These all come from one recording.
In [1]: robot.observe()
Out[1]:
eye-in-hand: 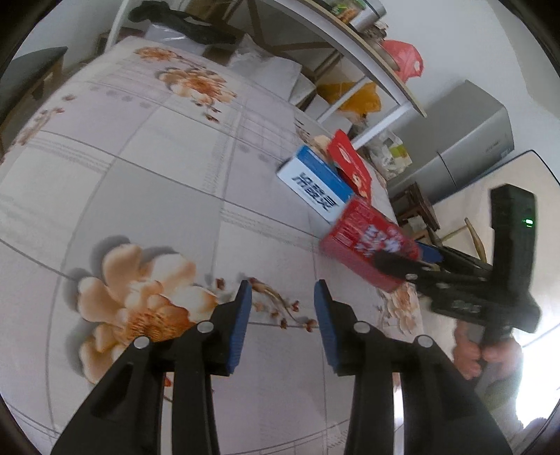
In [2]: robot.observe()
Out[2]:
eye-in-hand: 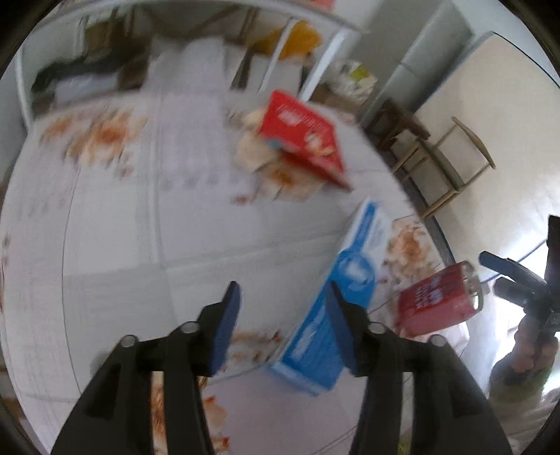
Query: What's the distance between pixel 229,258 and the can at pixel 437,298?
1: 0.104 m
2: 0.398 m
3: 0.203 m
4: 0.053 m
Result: 3
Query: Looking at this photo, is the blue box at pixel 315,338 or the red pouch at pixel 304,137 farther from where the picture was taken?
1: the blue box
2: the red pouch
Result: 2
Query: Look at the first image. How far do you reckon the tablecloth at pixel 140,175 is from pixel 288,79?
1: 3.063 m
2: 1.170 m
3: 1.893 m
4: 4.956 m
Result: 2
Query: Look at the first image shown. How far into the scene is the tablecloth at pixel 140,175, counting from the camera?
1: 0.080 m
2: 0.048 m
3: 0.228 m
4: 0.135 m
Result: 4
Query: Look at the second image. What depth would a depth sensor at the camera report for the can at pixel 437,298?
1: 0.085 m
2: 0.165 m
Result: 2
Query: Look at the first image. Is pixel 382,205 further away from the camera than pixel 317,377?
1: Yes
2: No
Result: 1
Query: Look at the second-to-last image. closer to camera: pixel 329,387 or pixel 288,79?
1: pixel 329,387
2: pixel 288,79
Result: 1
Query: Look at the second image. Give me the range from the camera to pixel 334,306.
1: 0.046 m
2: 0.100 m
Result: 2
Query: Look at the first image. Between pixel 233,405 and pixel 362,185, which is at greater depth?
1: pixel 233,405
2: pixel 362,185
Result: 2
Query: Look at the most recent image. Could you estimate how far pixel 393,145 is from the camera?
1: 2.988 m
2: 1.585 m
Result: 2
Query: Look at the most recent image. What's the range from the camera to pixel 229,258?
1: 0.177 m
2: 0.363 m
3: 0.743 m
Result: 1
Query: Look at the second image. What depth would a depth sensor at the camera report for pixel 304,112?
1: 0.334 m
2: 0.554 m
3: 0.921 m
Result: 1
